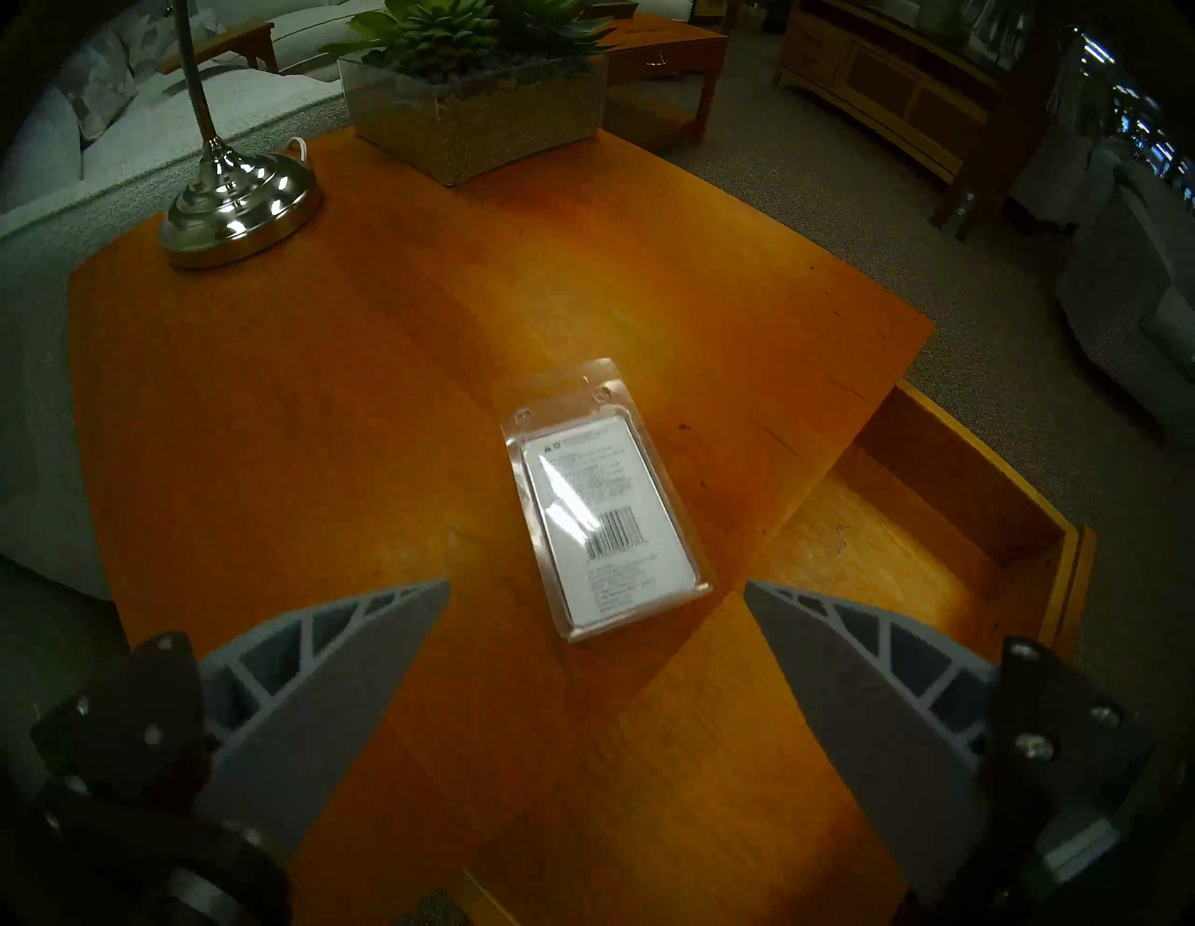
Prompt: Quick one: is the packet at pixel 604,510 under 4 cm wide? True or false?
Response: False

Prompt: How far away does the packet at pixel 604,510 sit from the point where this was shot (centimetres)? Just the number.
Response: 21.4

